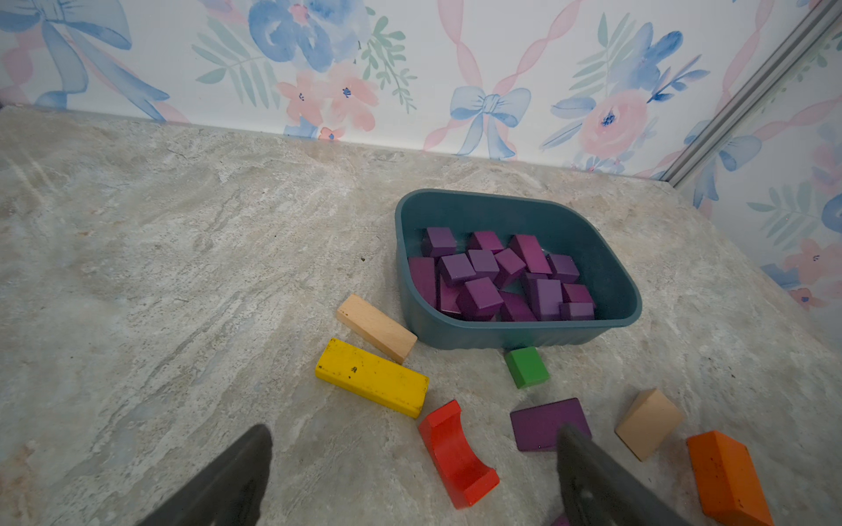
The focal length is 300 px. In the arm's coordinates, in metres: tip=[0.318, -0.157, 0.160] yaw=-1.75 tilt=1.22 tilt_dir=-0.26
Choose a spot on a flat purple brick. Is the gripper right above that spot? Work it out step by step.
Flat purple brick: pixel (538, 421)
Spot straight below the gripper: (369, 498)
Gap right in the image ≈ 0.130 m
Gap up in the image ≈ 0.048 m
Image right, in the arm's axes = (cos(yaw), sin(yaw)) = (cos(-1.75), sin(-1.75)) = (-0.178, -0.984)
Image up, in the arm's axes = (-sin(yaw), cos(yaw)) = (0.984, -0.178)
Move = gap right × image right + gap up × image up = 0.130 × (-0.178, -0.984) + 0.048 × (0.984, -0.178) = (0.024, -0.136) m
New position = tip + move = (0.318, -0.157) + (0.024, -0.136) = (0.342, -0.293) m
Distance to move = √(0.024² + (-0.136)²) = 0.138 m
Lined up (within 0.02 m)? 0.138 ≥ 0.02, so no
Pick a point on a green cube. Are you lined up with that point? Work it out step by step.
Green cube: pixel (525, 366)
Spot straight below the gripper: (369, 498)
Gap right in the image ≈ 0.133 m
Gap up in the image ≈ 0.094 m
Image right, in the arm's axes = (cos(yaw), sin(yaw)) = (cos(-1.75), sin(-1.75)) = (-0.178, -0.984)
Image up, in the arm's axes = (-sin(yaw), cos(yaw)) = (0.984, -0.178)
Move = gap right × image right + gap up × image up = 0.133 × (-0.178, -0.984) + 0.094 × (0.984, -0.178) = (0.069, -0.148) m
New position = tip + move = (0.318, -0.157) + (0.069, -0.148) = (0.387, -0.305) m
Distance to move = √(0.069² + (-0.148)²) = 0.163 m
Lined up (within 0.02 m)? 0.163 ≥ 0.02, so no
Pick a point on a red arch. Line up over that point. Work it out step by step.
Red arch: pixel (448, 447)
Spot straight below the gripper: (369, 498)
Gap right in the image ≈ 0.054 m
Gap up in the image ≈ 0.028 m
Image right, in the arm's axes = (cos(yaw), sin(yaw)) = (cos(-1.75), sin(-1.75)) = (-0.178, -0.984)
Image up, in the arm's axes = (-sin(yaw), cos(yaw)) = (0.984, -0.178)
Move = gap right × image right + gap up × image up = 0.054 × (-0.178, -0.984) + 0.028 × (0.984, -0.178) = (0.018, -0.058) m
New position = tip + move = (0.318, -0.157) + (0.018, -0.058) = (0.336, -0.215) m
Distance to move = √(0.018² + (-0.058)²) = 0.061 m
Already lined up (within 0.02 m)? 0.061 ≥ 0.02, so no
